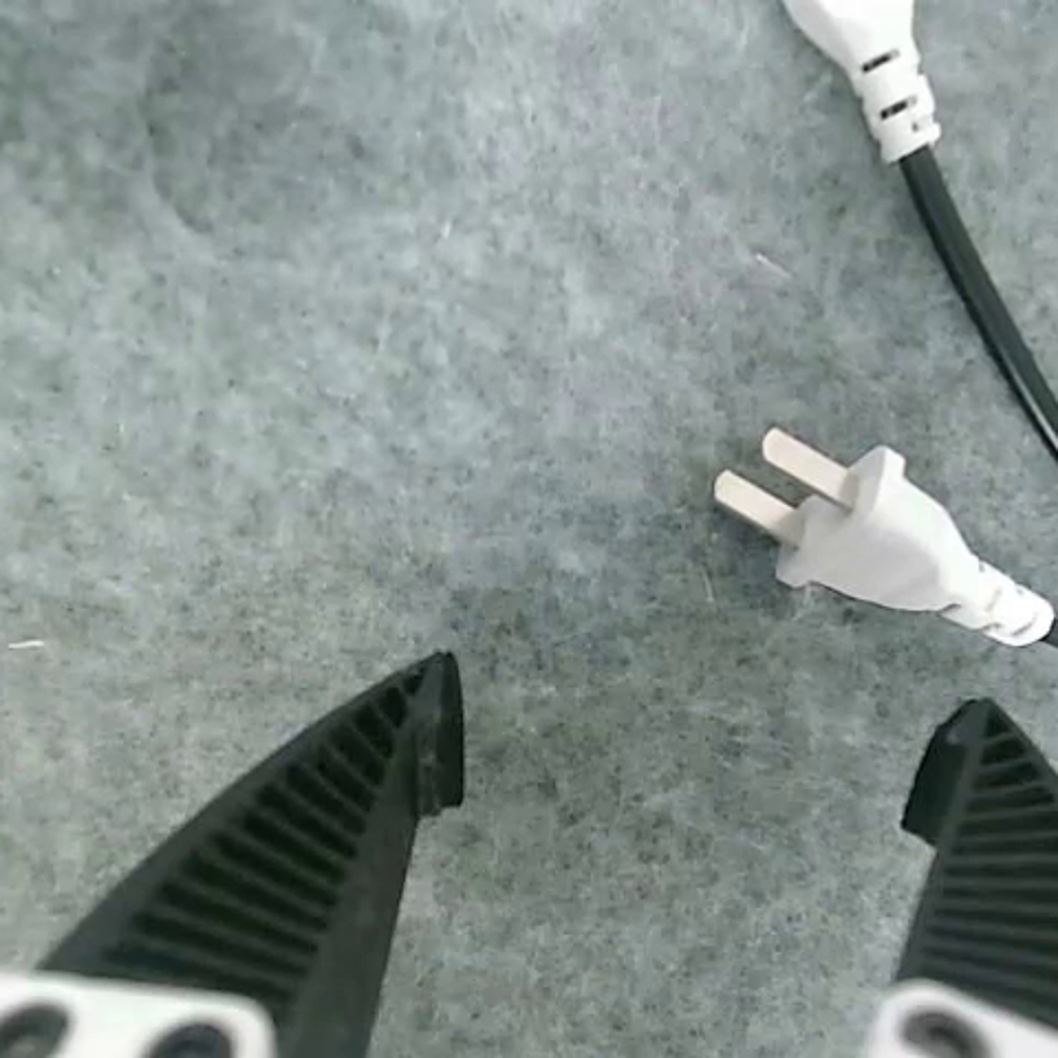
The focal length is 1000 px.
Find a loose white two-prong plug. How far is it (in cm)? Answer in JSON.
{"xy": [878, 536], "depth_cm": 13.8}
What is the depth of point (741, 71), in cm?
15.2
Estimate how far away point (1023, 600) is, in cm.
14.7
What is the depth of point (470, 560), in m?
0.146
